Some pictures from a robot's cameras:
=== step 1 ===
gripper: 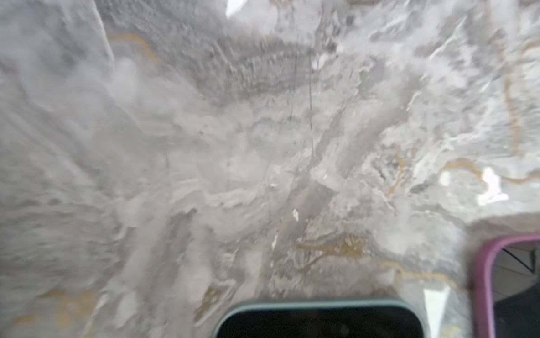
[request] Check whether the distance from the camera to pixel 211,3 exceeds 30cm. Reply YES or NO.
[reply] NO.
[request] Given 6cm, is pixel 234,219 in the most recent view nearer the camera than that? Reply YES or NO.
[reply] NO.
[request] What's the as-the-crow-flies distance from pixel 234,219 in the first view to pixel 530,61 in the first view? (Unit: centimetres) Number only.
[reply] 13.2
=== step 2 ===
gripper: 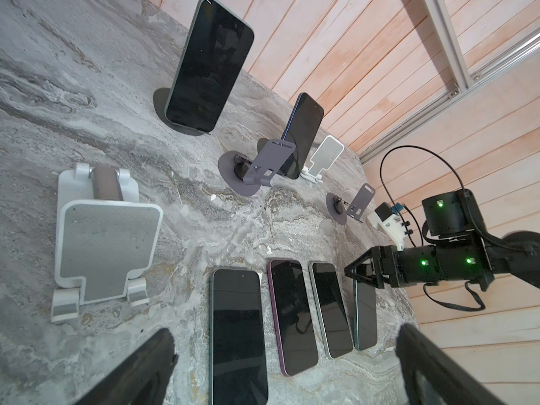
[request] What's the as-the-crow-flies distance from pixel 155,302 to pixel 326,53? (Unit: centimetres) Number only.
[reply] 63.5
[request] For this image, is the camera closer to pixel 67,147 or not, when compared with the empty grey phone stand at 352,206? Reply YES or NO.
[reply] YES.
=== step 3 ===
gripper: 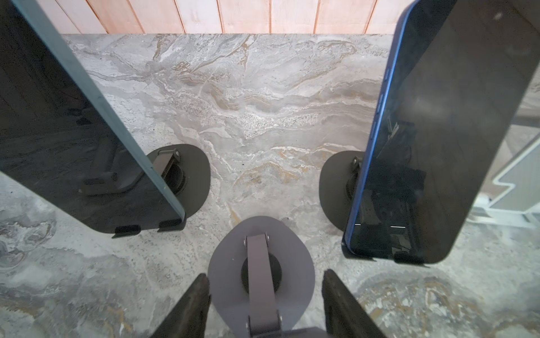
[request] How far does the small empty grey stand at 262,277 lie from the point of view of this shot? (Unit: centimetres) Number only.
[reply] 12.1
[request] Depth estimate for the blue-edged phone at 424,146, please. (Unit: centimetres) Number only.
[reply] 11.2
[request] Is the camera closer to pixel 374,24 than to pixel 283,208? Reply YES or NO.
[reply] NO.
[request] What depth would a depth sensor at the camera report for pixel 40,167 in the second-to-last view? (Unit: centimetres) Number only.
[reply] 23.5
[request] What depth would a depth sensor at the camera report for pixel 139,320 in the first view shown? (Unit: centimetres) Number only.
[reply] 10.8
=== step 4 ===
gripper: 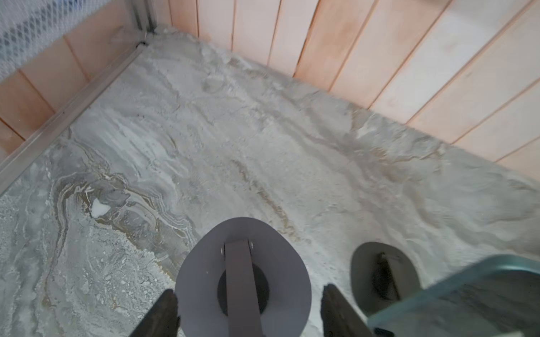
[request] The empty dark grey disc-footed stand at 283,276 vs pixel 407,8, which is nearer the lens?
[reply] empty dark grey disc-footed stand at 283,276
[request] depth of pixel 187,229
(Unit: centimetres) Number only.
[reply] 26.8
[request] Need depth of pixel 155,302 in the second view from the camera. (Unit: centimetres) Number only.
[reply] 24.2
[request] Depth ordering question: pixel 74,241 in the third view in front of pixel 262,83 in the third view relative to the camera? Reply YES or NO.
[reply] YES.
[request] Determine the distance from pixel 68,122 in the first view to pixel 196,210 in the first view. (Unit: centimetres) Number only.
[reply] 5.3
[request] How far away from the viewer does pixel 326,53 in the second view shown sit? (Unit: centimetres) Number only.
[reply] 59.1
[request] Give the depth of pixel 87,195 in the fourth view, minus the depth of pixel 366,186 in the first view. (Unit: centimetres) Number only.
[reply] 15.0
